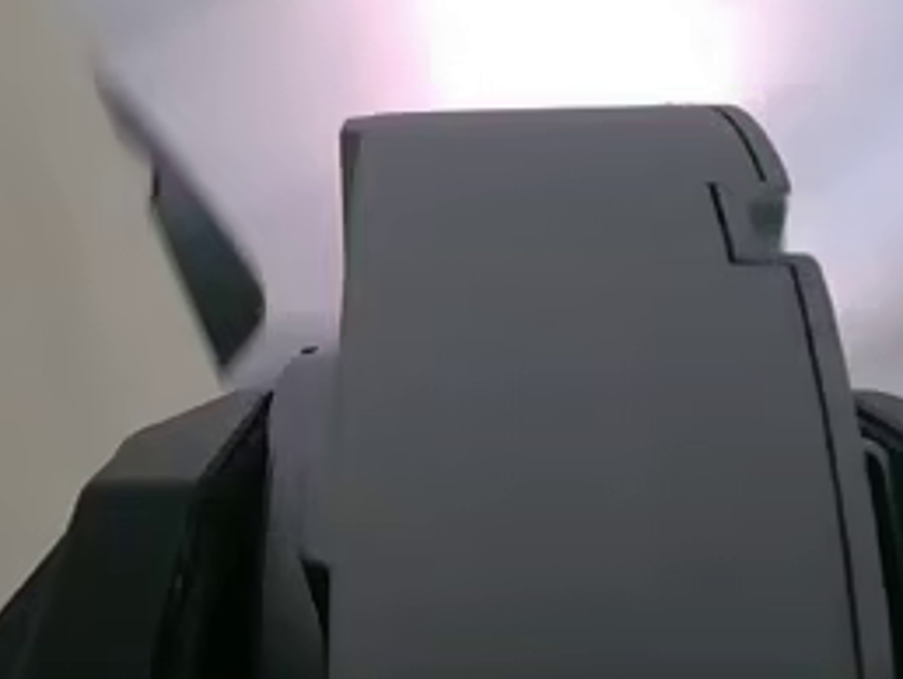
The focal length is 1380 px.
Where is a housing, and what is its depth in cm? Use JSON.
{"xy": [572, 628], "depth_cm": 7.1}
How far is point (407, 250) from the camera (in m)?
0.087
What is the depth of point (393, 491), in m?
0.075
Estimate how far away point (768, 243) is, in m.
0.089
